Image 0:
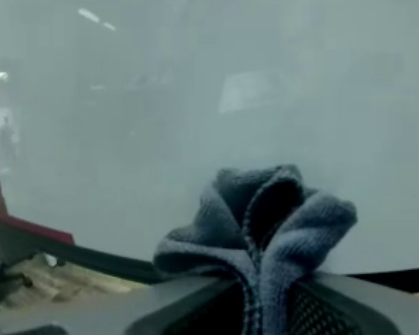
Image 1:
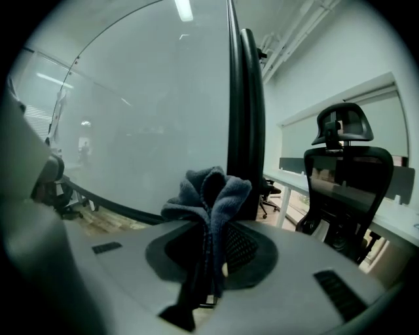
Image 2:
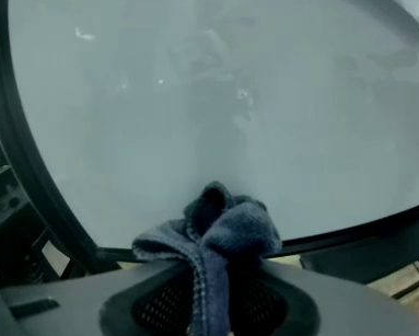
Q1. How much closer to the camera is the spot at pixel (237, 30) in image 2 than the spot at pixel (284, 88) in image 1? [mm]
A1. 1276 millimeters

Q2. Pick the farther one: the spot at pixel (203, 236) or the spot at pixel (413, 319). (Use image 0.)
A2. The spot at pixel (203, 236)

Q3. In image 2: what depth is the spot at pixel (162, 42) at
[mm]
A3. 188 millimeters

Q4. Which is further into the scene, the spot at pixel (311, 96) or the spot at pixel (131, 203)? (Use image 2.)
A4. The spot at pixel (131, 203)

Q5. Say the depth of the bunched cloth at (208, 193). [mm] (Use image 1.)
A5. 105 millimeters

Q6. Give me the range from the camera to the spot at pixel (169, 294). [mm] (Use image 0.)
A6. 80 millimeters

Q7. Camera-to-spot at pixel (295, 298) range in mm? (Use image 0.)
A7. 82 millimeters

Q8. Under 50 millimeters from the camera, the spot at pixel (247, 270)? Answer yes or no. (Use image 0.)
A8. No

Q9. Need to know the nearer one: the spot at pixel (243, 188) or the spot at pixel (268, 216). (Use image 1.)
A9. The spot at pixel (243, 188)

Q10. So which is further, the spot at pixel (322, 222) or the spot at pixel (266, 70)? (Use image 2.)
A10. The spot at pixel (322, 222)

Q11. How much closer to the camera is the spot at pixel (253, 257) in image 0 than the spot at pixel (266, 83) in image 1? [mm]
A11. 1702 millimeters

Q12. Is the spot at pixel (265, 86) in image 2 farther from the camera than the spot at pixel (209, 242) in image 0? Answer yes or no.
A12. Yes

